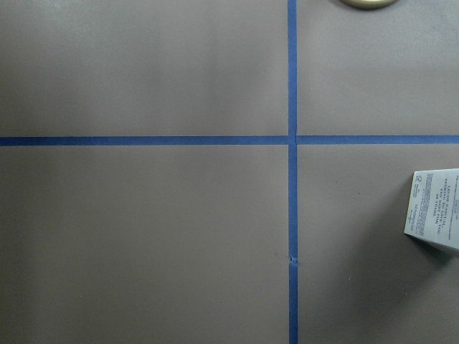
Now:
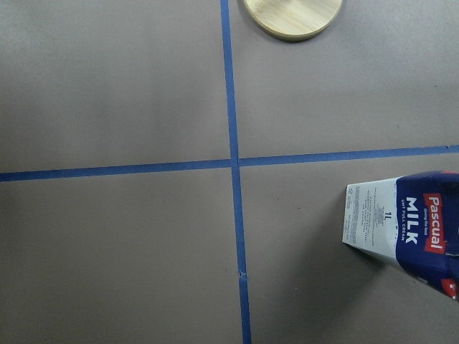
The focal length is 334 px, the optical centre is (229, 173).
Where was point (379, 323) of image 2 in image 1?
[436, 322]
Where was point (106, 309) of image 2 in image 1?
[149, 284]
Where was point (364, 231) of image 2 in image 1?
[437, 223]
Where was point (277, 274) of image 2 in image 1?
[330, 262]
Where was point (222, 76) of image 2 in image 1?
[285, 44]
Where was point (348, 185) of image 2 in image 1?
[416, 172]
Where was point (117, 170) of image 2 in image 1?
[167, 141]
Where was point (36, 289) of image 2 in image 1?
[78, 259]
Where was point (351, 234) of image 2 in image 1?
[418, 225]
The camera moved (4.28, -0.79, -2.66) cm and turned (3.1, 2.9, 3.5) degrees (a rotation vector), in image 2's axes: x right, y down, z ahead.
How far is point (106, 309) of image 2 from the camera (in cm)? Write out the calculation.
Match in image 1: (149, 284)
Lens distortion: small
Without the rotation = (149, 284) rotated by (-3.1, -2.9, -3.5) degrees = (137, 311)
Shift in x = 137 − 106 = 31 px
Pixels from centre = 137 − 229 = -92 px
Depth = (focal length × move right − pixels from centre × move ahead) ÷ shift = (334 × 4.28 − (-92) × (-2.66)) ÷ 31 = (1429.52 − 244.72) ÷ 31 = 1184.8 ÷ 31 = 38.2 cm
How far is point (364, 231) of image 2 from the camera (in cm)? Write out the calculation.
Match in image 1: (437, 223)
Lens distortion: small
Without the rotation = (437, 223) rotated by (-3.1, -2.9, -3.5) degrees = (419, 228)
Shift in x = 419 − 364 = 55 px
Pixels from centre = 419 − 229 = 190 px
Depth = (focal length × move right − pixels from centre × move ahead) ÷ shift = (334 × 4.28 − 190 × (-2.66)) ÷ 55 = (1429.52 − (-505.4)) ÷ 55 = 1934.92 ÷ 55 = 35.2 cm
